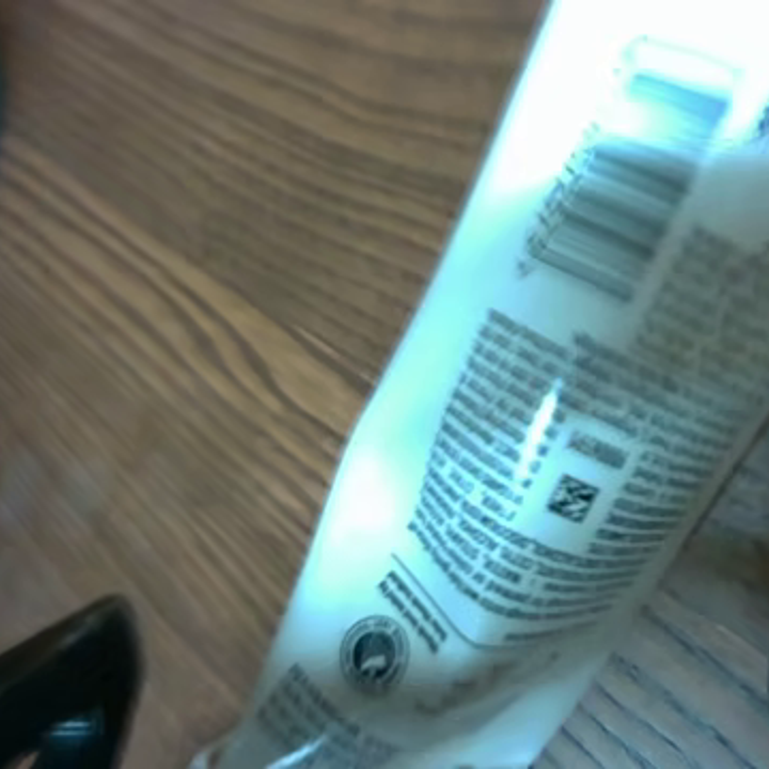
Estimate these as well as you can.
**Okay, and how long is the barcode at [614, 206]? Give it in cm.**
2.0 cm

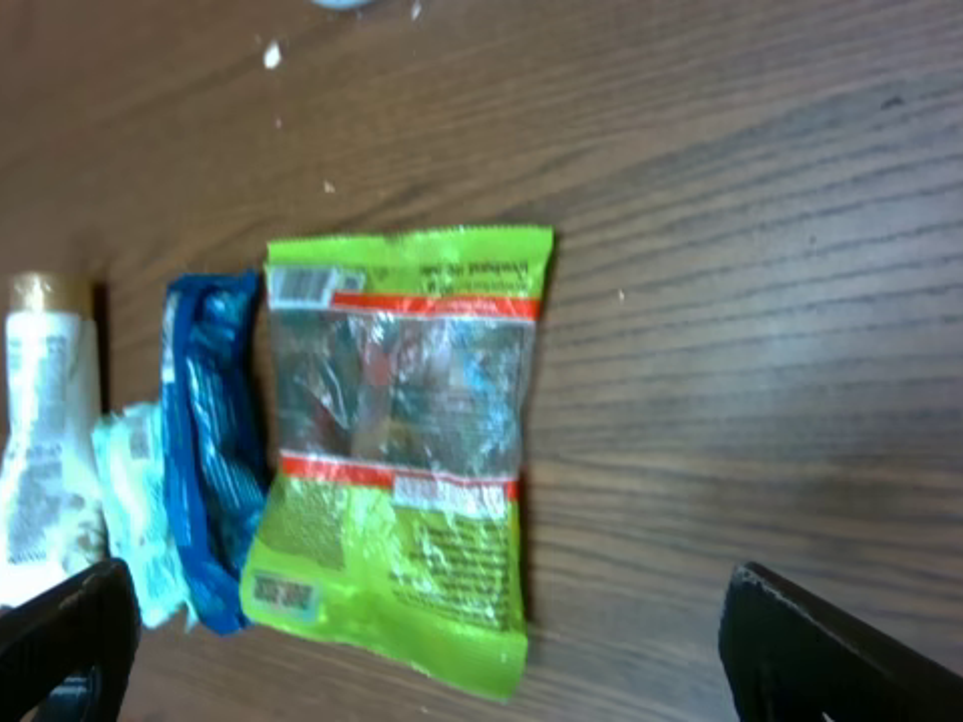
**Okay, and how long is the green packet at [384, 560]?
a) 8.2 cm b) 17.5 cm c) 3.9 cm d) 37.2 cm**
b) 17.5 cm

